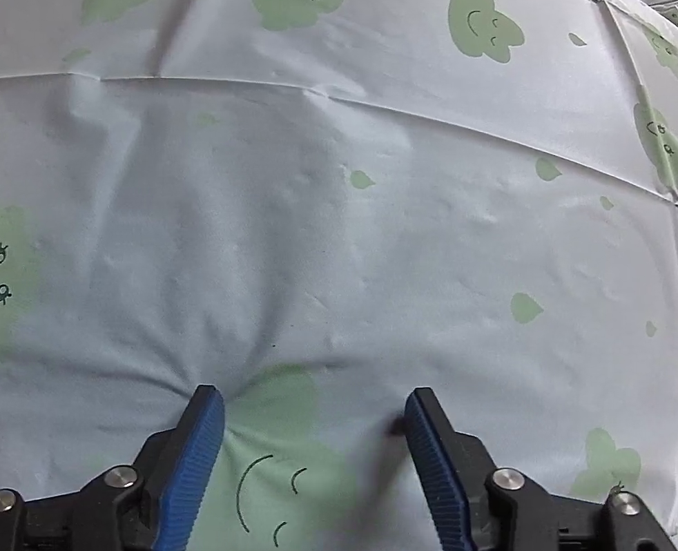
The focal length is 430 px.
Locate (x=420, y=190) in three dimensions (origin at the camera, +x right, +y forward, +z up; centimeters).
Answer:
(3.0, 15.0, 3.1)

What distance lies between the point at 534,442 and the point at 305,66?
0.551ft

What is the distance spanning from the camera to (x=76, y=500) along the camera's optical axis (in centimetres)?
6.2

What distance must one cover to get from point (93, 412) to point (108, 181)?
0.080 m

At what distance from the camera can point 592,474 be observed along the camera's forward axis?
0.413 feet

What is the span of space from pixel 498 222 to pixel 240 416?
4.45 inches

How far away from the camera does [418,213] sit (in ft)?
0.483

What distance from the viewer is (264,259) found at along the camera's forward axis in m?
0.134

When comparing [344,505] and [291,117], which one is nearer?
[344,505]

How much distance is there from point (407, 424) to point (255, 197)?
8.8cm

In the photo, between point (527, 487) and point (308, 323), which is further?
point (308, 323)

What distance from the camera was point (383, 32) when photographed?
0.174 m

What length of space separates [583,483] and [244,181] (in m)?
0.165

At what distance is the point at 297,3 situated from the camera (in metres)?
0.173

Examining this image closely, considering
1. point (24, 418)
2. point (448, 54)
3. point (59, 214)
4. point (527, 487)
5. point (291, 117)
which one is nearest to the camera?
point (527, 487)

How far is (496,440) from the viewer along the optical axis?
4.96 inches

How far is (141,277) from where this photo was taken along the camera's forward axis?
0.412 feet

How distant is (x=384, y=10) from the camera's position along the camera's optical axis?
0.589 feet

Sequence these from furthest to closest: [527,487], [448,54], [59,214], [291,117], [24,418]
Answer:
[448,54] > [291,117] > [59,214] > [24,418] > [527,487]

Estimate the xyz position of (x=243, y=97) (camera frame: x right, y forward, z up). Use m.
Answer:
(-0.036, 0.152, 0.070)

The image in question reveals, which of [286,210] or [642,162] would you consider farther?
[642,162]

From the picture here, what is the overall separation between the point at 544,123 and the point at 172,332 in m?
0.178

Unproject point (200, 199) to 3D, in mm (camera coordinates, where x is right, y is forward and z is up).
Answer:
(-47, 137, 26)
